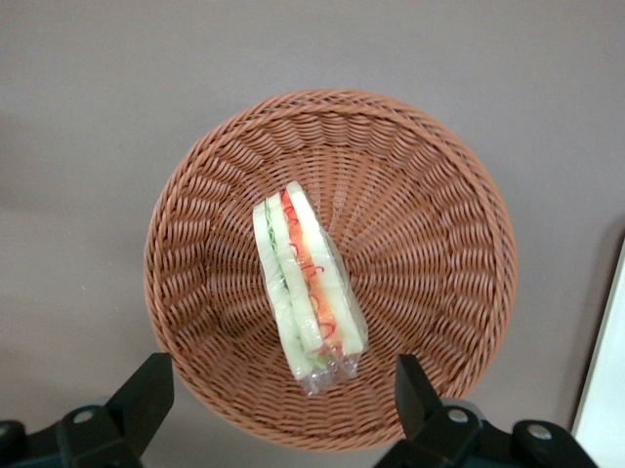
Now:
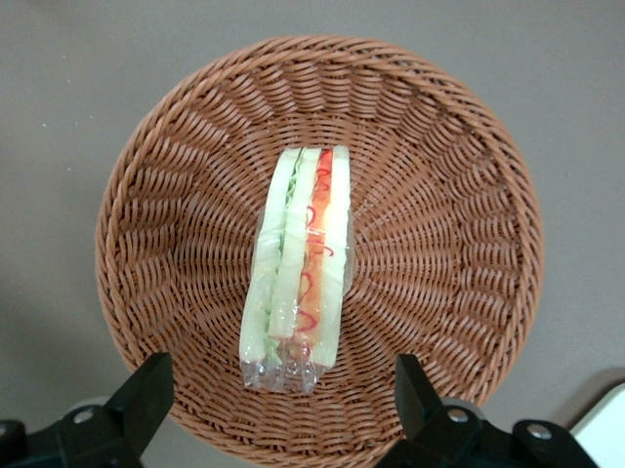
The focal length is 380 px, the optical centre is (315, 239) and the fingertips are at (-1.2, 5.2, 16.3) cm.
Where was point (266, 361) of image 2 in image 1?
[314, 371]
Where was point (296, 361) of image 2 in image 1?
[333, 360]
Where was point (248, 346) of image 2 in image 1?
[297, 368]
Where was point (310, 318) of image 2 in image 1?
[328, 325]
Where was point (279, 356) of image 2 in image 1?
[321, 363]
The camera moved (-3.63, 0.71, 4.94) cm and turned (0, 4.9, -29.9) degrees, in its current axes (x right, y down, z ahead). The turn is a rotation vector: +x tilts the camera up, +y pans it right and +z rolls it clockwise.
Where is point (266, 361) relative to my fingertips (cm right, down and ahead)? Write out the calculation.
Match in image 1: (314, 371)
Lens distortion: small
Corrected for the turn = (314, 371) rotated by (0, -4.9, 29.9) degrees = (216, 346)
Shift in x = 216 - 266 = -50 px
Pixels from centre = 216 - 315 = -99 px
Depth = (focal length × move right - pixels from centre × move ahead) / shift = (380 × (-3.63) - (-99) × 4.94) / (-50) = (-1379.4 - (-489.06)) / (-50) = -890.34 / (-50) = 17.8 cm
Right of the camera = (x - centre x) × depth / focal length = (266 - 315) × 17.8 / 380 = -2.3 cm
Down from the camera = (y - centre y) × depth / focal length = (361 - 239) × 17.8 / 380 = 5.7 cm
From the fingertips = (right, down, depth) - fingertips = (-2.3, 5.7, 17.8) - (-1.2, 5.2, 16.3) = (-1.1, 0.5, 1.5) cm
Between the fingers? maybe
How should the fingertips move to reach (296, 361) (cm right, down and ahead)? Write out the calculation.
Match in image 1: (333, 360)
Lens distortion: small
Corrected for the turn = (333, 360) rotated by (0, -4.9, 29.9) degrees = (239, 345)
Shift in x = 239 - 296 = -57 px
Pixels from centre = 239 - 315 = -76 px
Depth = (focal length × move right - pixels from centre × move ahead) / shift = (380 × (-3.63) - (-76) × 4.94) / (-57) = (-1379.4 - (-375.44)) / (-57) = -1003.96 / (-57) = 17.6 cm
Right of the camera = (x - centre x) × depth / focal length = (296 - 315) × 17.6 / 380 = -0.9 cm
Down from the camera = (y - centre y) × depth / focal length = (361 - 239) × 17.6 / 380 = 5.7 cm
From the fingertips = (right, down, depth) - fingertips = (-0.9, 5.7, 17.6) - (-1.2, 5.2, 16.3) = (0.3, 0.5, 1.3) cm
Between the fingers? maybe
